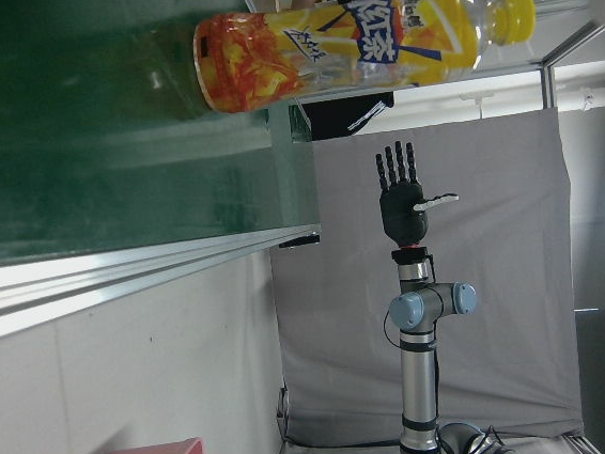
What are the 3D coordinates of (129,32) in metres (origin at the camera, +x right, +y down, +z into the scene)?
(-0.078, -0.088, 0.222)

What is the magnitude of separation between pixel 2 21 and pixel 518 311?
1.623m

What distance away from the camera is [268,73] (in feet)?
1.123

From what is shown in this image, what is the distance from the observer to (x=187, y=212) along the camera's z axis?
281 millimetres

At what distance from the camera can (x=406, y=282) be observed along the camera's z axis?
47.17 inches

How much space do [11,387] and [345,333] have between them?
1.294 metres

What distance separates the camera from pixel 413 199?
1.174 m

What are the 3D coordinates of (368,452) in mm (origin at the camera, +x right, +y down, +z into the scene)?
(198, 680, 1479)

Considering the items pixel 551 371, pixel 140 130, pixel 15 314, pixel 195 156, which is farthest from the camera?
pixel 551 371

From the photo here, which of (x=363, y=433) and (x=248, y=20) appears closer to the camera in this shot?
(x=248, y=20)

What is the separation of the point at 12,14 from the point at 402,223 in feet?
3.581

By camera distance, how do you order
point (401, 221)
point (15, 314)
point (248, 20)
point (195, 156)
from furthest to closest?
1. point (401, 221)
2. point (248, 20)
3. point (195, 156)
4. point (15, 314)

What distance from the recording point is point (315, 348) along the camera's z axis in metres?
1.631

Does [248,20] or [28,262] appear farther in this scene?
[248,20]

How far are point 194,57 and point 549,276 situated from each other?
1.483m

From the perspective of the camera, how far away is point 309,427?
1.597 m

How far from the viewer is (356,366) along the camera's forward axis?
1.617m

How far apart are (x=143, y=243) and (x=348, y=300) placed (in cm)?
142.5

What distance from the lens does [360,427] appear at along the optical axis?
1.583 metres

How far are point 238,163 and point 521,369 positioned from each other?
142.0cm

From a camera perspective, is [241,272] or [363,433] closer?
[241,272]

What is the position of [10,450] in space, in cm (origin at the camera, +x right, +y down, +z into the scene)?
(-23.7, 18.1, 38.8)

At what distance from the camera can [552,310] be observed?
1526mm
